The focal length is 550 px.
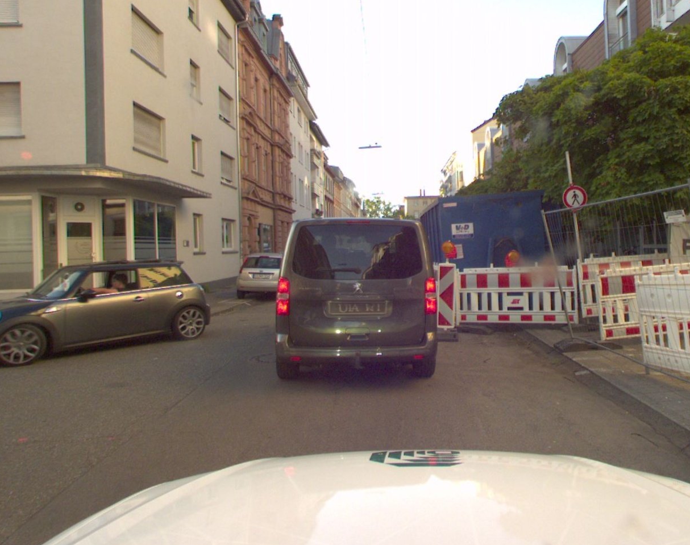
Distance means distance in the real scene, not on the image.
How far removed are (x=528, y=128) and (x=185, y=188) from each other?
10.1 meters

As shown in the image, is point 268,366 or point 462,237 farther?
point 462,237

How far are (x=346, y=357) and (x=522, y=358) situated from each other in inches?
112

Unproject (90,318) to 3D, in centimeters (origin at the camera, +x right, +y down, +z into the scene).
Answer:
(-371, 65, 875)

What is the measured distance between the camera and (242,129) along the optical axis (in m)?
26.7

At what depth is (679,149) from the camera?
785 cm

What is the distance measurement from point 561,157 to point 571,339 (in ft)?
12.3

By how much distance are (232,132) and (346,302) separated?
21.0 m

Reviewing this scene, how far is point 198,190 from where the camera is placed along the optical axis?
17884 mm

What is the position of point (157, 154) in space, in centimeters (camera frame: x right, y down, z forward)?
(-572, -367, 1783)

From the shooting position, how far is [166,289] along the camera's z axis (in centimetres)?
967

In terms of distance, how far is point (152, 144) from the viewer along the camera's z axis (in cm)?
1747

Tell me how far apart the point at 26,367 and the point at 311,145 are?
47.8 m

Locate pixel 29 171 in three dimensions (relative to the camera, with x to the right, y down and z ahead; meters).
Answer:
(-6.99, -2.28, 13.21)

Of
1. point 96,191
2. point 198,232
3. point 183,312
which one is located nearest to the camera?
point 183,312

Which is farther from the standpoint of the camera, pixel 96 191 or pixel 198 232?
pixel 198 232

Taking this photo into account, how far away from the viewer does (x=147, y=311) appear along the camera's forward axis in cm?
946

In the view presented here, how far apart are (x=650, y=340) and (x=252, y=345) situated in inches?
227

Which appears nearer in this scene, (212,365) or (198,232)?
(212,365)

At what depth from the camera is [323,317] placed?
6.03 metres

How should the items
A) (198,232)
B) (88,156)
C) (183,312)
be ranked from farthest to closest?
1. (198,232)
2. (88,156)
3. (183,312)

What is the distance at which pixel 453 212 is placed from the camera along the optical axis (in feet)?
36.7

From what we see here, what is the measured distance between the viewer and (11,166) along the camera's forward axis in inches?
560
